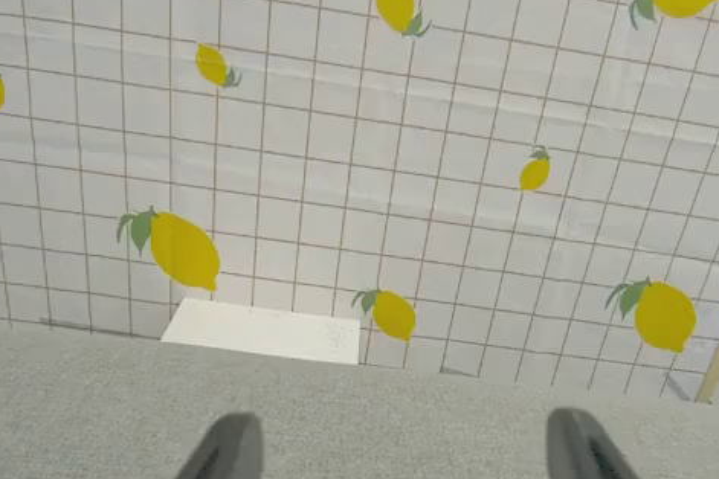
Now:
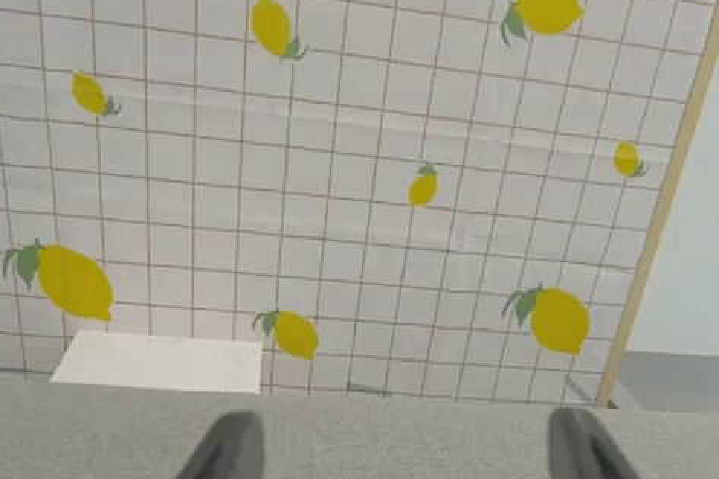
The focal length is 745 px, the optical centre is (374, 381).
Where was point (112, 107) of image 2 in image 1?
[232, 78]
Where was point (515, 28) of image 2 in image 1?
[644, 10]
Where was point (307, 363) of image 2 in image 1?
[403, 344]
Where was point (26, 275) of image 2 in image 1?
[139, 241]
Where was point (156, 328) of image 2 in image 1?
[258, 300]
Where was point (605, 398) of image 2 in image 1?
[705, 399]
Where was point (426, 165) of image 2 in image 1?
[540, 149]
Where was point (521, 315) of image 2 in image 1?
[624, 307]
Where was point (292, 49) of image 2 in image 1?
[414, 26]
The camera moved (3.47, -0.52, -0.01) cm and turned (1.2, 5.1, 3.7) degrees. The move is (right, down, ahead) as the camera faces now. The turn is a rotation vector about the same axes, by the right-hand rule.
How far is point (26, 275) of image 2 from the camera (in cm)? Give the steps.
Match in image 1: (139, 241)
Lens distortion: small
With the camera's turn undone = (139, 241) rotated by (-1.2, -5.1, -3.7) degrees = (56, 271)
Shift in x = 56 − 26 = 30 px
Pixels from centre = 56 − 374 = -318 px
Depth = (focal length × move right − pixels from centre × move ahead) / shift = (745 × 3.47 − (-318) × (-0.01)) / 30 = (2585.15 − 3.18) / 30 = 2581.97 / 30 = 86.1 cm
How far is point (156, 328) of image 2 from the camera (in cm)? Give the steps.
Match in image 1: (258, 300)
Lens distortion: small
With the camera's turn undone = (258, 300) rotated by (-1.2, -5.1, -3.7) degrees = (185, 324)
Shift in x = 185 − 156 = 29 px
Pixels from centre = 185 − 374 = -189 px
Depth = (focal length × move right − pixels from centre × move ahead) / shift = (745 × 3.47 − (-189) × (-0.01)) / 29 = (2585.15 − 1.89) / 29 = 2583.26 / 29 = 89.1 cm
